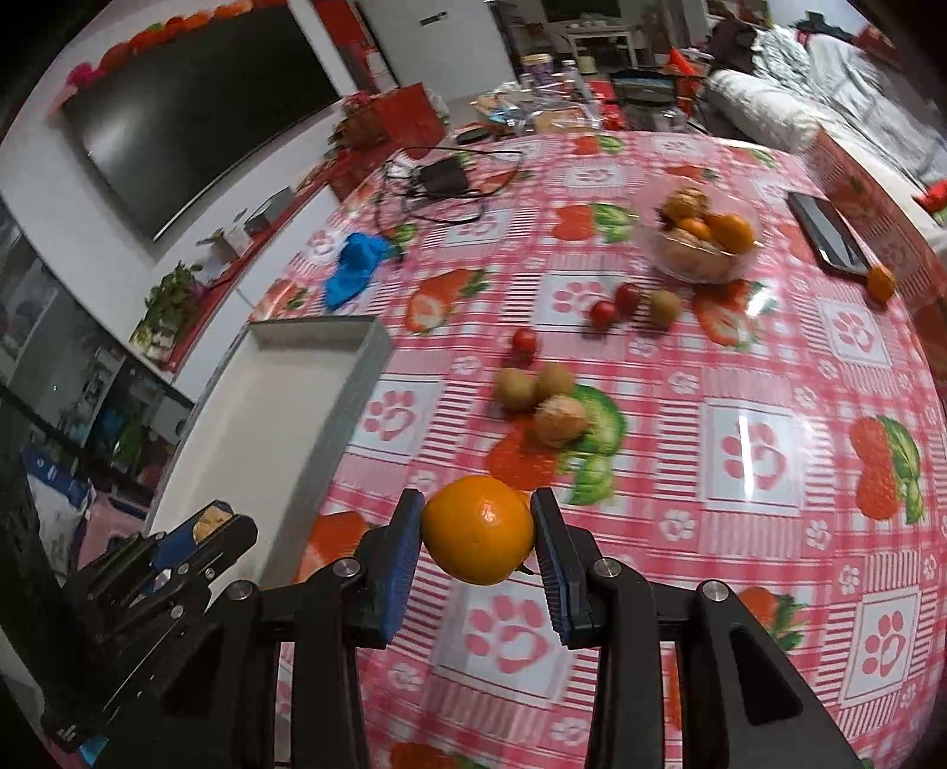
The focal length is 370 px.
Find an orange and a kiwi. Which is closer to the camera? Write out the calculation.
Orange: pixel (474, 524), depth ≈ 9.8 cm
Kiwi: pixel (514, 388), depth ≈ 22.3 cm
Compare the depths: 9.8 < 22.3
Closer: orange
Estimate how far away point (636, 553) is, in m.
0.168
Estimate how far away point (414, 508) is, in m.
0.104
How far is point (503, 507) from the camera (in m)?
0.102
